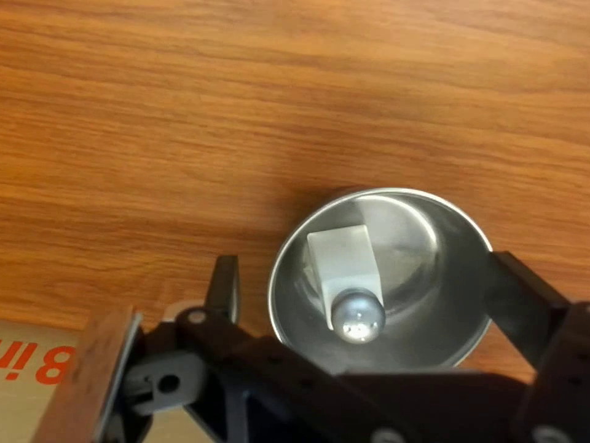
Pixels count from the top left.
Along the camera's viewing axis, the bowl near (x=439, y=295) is 276 mm out.
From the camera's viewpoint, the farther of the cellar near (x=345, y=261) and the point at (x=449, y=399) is the cellar near (x=345, y=261).
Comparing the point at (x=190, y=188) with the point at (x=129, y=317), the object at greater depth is the point at (x=190, y=188).
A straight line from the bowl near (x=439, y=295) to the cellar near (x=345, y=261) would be 76 mm long.
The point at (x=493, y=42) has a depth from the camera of 240 mm.
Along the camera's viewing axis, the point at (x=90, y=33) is 238 mm out.
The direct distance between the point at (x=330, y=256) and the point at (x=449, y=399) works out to 153 mm.
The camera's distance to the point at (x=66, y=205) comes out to 271 mm.
